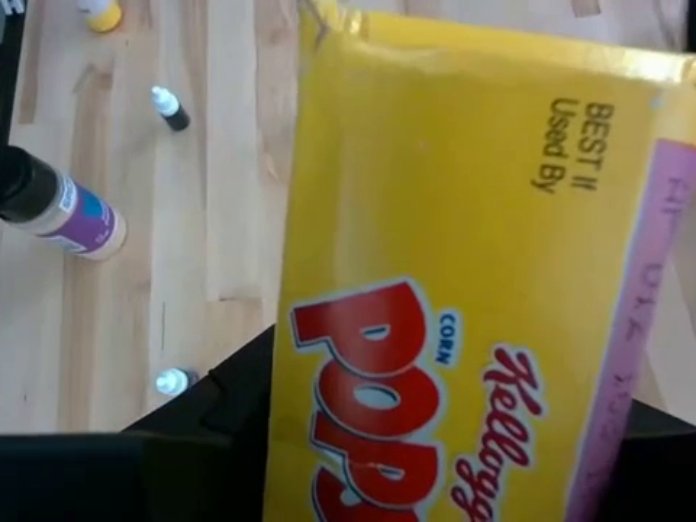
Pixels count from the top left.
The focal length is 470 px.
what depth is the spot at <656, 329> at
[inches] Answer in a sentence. The spot at <656, 329> lies at roughly 13.2 inches from the camera.
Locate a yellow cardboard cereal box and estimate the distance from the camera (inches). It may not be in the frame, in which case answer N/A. <487, 276>, 1.9 inches
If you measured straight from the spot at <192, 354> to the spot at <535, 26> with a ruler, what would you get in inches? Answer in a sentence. Measured point to point, the spot at <192, 354> and the spot at <535, 26> are 15.6 inches apart.
